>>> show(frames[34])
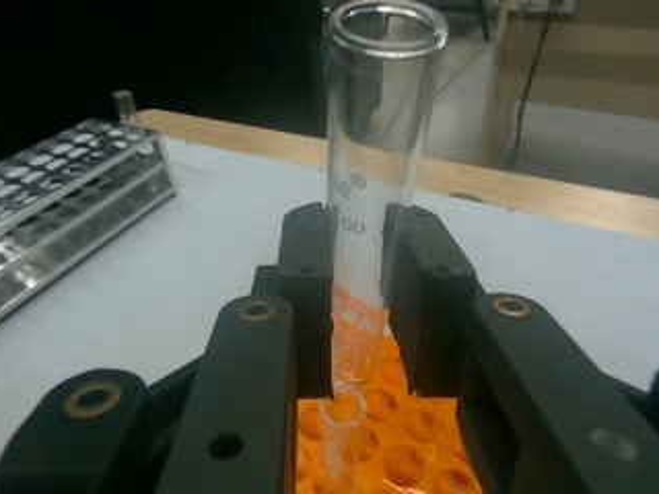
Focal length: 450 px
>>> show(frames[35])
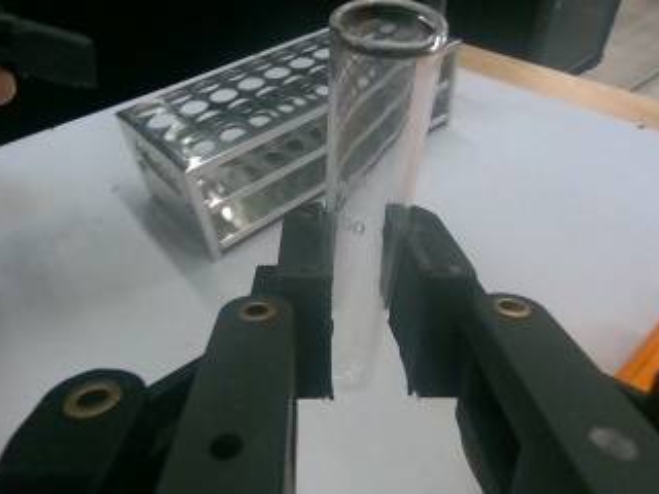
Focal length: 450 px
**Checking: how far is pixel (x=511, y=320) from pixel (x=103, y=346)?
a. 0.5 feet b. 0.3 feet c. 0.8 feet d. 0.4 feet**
c

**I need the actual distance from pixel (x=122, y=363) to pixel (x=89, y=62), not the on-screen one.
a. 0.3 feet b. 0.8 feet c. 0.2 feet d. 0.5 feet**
d

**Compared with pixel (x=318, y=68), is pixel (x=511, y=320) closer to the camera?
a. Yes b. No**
a

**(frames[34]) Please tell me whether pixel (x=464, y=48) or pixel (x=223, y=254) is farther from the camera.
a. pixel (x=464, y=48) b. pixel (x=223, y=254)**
a

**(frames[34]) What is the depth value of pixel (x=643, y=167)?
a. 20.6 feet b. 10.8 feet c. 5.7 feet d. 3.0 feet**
c

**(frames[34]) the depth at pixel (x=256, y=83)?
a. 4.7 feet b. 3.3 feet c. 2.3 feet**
a

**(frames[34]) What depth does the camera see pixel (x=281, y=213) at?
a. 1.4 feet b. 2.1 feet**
a

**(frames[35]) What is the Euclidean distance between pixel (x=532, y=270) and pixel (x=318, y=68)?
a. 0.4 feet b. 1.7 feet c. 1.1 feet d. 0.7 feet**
d

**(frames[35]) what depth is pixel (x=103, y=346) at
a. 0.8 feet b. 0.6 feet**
a

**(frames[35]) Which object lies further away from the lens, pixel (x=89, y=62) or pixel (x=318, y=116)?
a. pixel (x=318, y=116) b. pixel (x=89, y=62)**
a

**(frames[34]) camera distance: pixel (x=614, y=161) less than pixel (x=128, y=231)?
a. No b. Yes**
a

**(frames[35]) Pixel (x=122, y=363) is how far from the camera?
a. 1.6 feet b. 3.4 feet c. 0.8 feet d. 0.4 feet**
c

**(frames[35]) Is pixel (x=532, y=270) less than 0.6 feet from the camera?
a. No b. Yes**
a

